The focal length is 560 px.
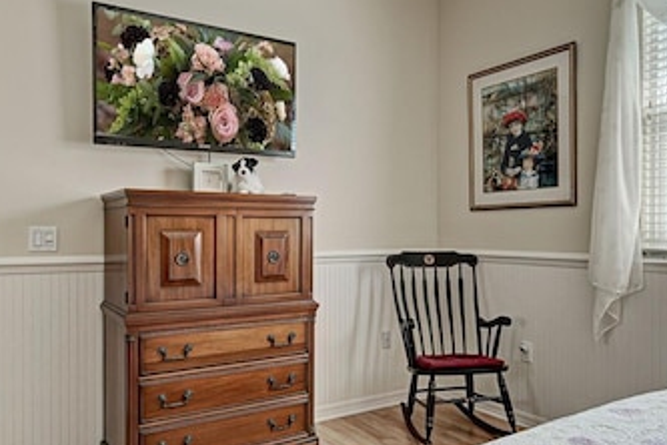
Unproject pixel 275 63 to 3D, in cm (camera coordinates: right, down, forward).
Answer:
(-32, -84, 314)

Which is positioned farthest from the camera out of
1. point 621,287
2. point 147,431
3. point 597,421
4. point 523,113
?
point 523,113

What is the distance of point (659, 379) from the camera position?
105 inches

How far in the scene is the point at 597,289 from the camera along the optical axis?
2855 millimetres

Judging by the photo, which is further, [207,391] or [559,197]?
[559,197]

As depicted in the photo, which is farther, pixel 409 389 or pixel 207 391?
pixel 409 389

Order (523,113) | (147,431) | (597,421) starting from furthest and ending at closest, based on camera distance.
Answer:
1. (523,113)
2. (147,431)
3. (597,421)

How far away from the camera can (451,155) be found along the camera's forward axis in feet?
12.8

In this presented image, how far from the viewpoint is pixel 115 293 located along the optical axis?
2542 millimetres

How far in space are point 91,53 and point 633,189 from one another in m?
2.67

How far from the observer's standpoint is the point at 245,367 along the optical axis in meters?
2.55

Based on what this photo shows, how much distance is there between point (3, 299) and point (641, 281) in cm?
298

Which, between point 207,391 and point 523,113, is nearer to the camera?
point 207,391

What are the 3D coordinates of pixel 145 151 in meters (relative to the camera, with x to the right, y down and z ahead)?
(-0.95, -0.35, 2.88)

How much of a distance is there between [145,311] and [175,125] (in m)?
1.02

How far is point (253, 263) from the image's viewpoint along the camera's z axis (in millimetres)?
2621

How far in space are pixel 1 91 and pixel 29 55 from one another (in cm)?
21

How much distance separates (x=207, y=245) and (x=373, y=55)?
6.25 ft

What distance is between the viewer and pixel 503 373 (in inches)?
132

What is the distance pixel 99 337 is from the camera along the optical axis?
269cm

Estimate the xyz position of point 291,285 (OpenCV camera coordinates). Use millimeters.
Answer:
(-208, 319, 2746)

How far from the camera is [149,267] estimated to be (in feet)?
7.70

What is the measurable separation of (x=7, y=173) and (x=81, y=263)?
19.8 inches
